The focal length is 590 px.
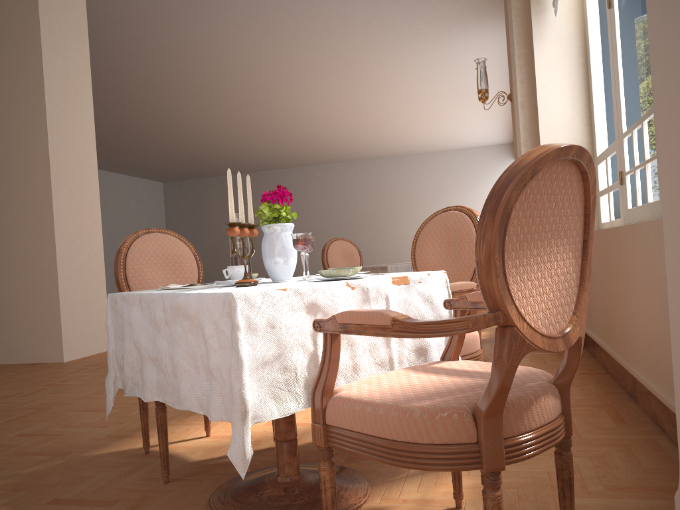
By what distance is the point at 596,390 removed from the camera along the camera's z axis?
2.93m

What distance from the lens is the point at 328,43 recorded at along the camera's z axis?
29.0 ft

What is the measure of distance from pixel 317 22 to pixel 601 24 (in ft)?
16.9

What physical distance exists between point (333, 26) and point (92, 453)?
7.12 meters

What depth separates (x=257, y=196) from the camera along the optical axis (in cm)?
2041

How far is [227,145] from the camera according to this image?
51.3 ft

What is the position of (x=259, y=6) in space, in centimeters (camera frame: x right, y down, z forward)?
(-102, -322, 742)

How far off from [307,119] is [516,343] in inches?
508

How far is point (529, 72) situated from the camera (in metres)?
4.41

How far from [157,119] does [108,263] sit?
7.09 m

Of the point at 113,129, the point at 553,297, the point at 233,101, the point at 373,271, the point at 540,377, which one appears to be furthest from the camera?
the point at 113,129

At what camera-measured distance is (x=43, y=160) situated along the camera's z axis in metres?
5.24

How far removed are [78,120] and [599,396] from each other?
16.7ft

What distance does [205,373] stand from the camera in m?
1.45

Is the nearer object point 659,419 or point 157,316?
point 157,316

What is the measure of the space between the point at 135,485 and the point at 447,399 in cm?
135

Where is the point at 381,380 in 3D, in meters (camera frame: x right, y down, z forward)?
(0.10, 0.29, 1.44)

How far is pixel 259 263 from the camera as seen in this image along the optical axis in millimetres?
20450

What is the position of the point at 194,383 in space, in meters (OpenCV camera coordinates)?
(-0.37, 0.31, 1.48)

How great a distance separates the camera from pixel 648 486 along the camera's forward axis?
175cm

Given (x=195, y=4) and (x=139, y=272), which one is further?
(x=195, y=4)

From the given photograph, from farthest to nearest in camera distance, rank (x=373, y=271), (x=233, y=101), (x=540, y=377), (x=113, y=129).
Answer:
(x=113, y=129)
(x=233, y=101)
(x=373, y=271)
(x=540, y=377)

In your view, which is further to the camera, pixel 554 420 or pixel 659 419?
pixel 659 419
